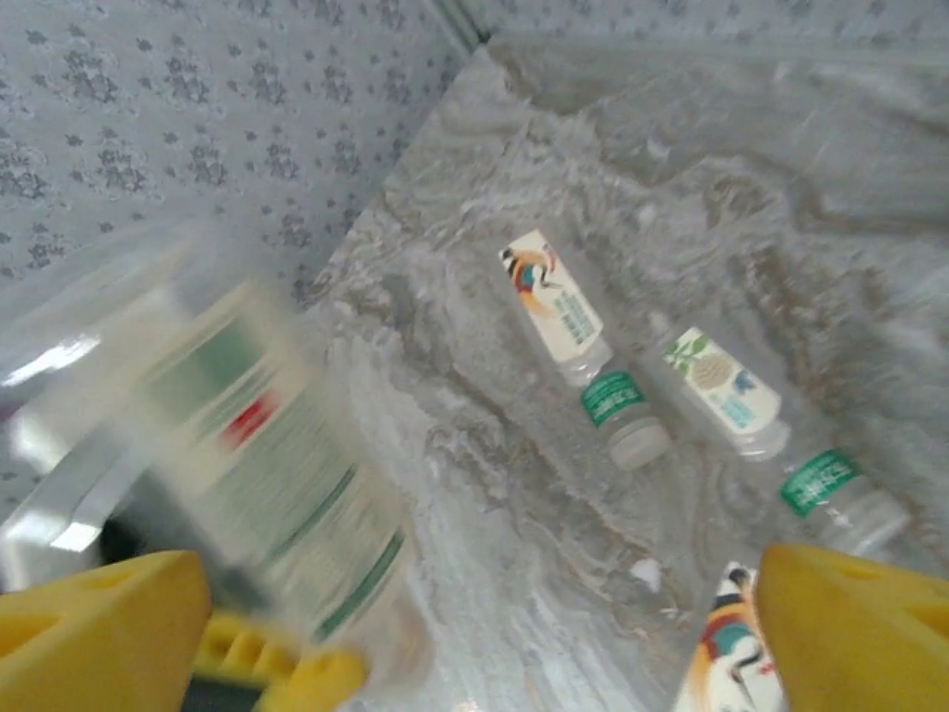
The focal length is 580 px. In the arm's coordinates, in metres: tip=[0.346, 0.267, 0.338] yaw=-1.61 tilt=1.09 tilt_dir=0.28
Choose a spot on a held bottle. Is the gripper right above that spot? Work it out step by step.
Held bottle: at (260, 445)
Where the gripper would land: (748, 662)
Gap right in the image ~ -0.065 m
Gap up in the image ~ 0.038 m
Image right, in the arm's axes = (cos(yaw), sin(yaw)) = (cos(-1.61), sin(-1.61)) = (-0.039, -0.999)
Image up, in the arm's axes = (-sin(yaw), cos(yaw)) = (0.999, -0.039)
Move = gap right * image right + gap up * image up = -0.065 * (-0.039, -0.999) + 0.038 * (0.999, -0.039) = (0.040, 0.063) m
Target = tip + move = (0.346, 0.267) + (0.040, 0.063) = (0.386, 0.330) m
Distance to move = sqrt(0.040**2 + 0.063**2) = 0.075 m
Lined up (within 0.02 m)? 0.075 >= 0.02, so no
